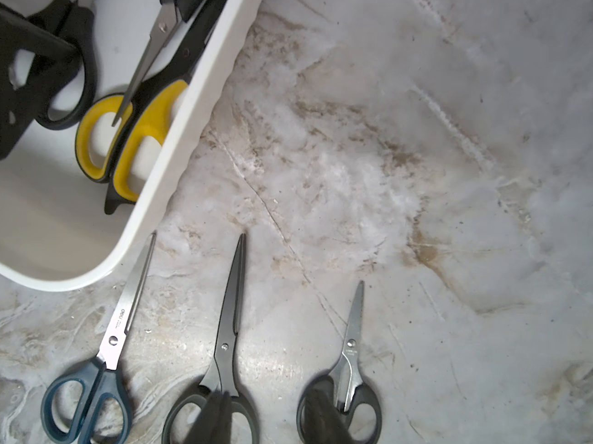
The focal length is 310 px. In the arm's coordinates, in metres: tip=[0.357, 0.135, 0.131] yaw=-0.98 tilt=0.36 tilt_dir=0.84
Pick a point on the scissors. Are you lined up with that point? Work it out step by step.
Scissors: pixel (218, 379)
Spot straight below the gripper: (287, 289)
Offset right in the image ~ -0.049 m
Offset up in the image ~ -0.064 m
Image right, in the arm's axes = (cos(yaw), sin(yaw)) = (cos(-0.98), sin(-0.98)) = (0.557, -0.830)
Image up, in the arm's axes = (-sin(yaw), cos(yaw)) = (0.830, 0.557)
Move = offset right * image right + offset up * image up = -0.049 * (0.557, -0.830) + (-0.064) * (0.830, 0.557) = (-0.080, 0.005) m
Target = tip + move = (0.357, 0.135) + (-0.080, 0.005) = (0.277, 0.140) m
Length of the move = sqrt((-0.080)**2 + 0.005**2) = 0.080 m
Lined up (within 0.02 m)? 0.080 >= 0.02, so no
